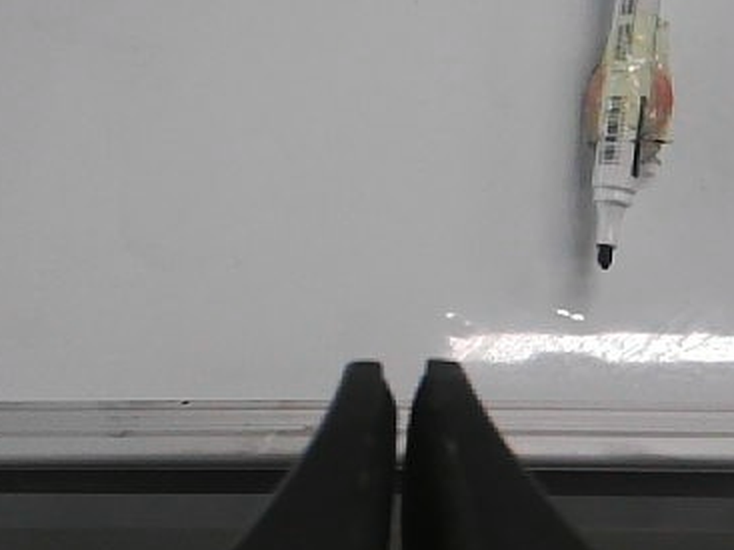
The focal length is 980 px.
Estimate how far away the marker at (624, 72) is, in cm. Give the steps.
Physical size ≈ 2.3 cm
Edge pixels: (600, 71), (666, 76)
Apparent size = √((666 - 600)² + (76 - 71)²) = 66 px
Distance = focal length · physical size / apparent size = 980 · 2.3 / 66 = 34.2 cm
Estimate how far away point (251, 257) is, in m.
0.338
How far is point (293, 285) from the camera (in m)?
0.336
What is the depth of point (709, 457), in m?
0.324
